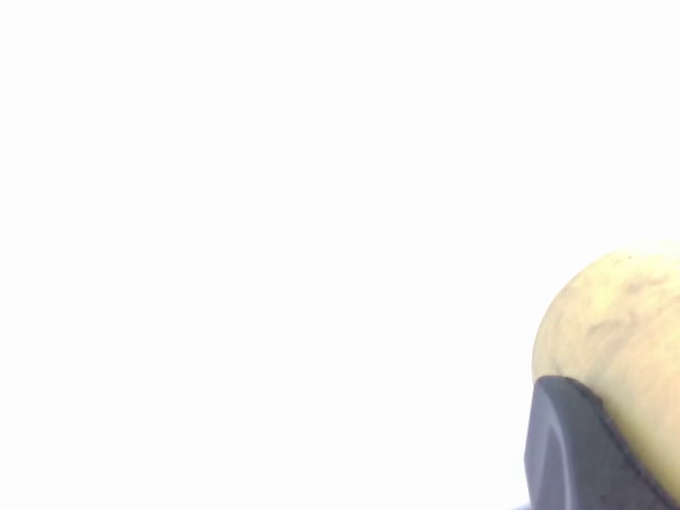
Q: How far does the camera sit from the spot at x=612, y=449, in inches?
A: Approx. 3.5 in.
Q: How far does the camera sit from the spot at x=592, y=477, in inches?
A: Approx. 3.2 in.
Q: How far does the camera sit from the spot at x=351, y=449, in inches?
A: Approx. 21.2 in.
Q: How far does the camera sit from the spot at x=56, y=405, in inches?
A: Approx. 19.5 in.
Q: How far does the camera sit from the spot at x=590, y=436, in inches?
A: Approx. 3.6 in.
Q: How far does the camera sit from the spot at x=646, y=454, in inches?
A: Approx. 3.6 in.
